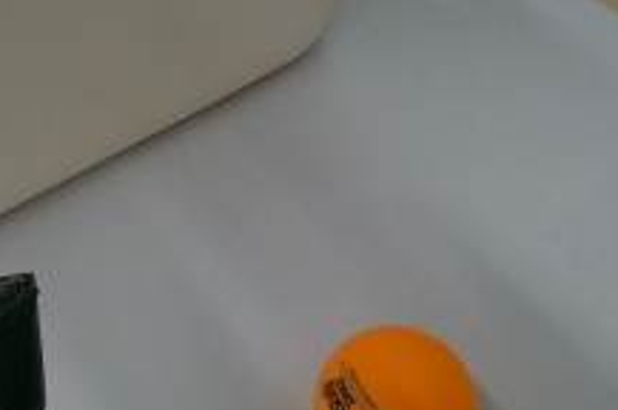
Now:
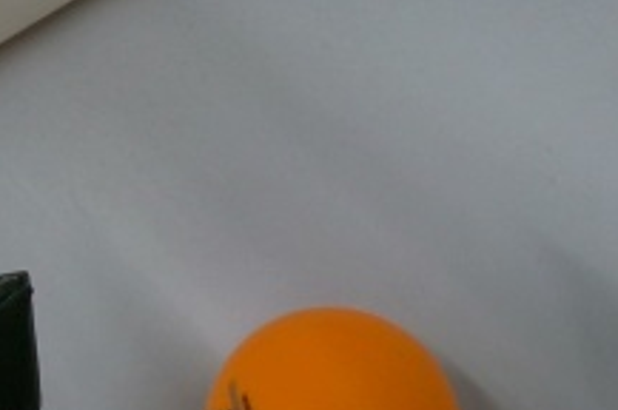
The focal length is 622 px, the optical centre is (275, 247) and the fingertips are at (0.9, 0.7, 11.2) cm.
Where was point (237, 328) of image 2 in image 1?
[315, 346]
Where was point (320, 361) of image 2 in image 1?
[397, 351]
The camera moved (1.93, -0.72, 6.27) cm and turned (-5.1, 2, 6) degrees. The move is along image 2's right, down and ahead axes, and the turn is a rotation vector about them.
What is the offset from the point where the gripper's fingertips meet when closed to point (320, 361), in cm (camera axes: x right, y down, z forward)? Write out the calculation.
Match in image 1: (397, 351)
Lens distortion: small
With the camera's turn undone = (397, 351) rotated by (5.1, -2, -6) degrees = (381, 282)
Shift in y = 282 - 361 = -79 px
Pixels from centre = 282 - 247 = 35 px
Depth = (focal length * move down - pixels from centre * move ahead) / shift = (622 * (-0.72) - 35 * 6.27) / (-79) = (-447.84 - 219.45) / (-79) = -667.29 / (-79) = 8.4 cm
Right of the camera = (x - centre x) * depth / focal length = (320 - 275) * 8.4 / 622 = 0.6 cm
Down from the camera = (y - centre y) * depth / focal length = (361 - 247) * 8.4 / 622 = 1.5 cm
From the fingertips = (right, down, depth) - fingertips = (0.6, 1.5, 8.4) - (0.9, 0.7, 11.2) = (-0.3, 0.8, -2.8) cm
Is that point where the fingertips would close? maybe
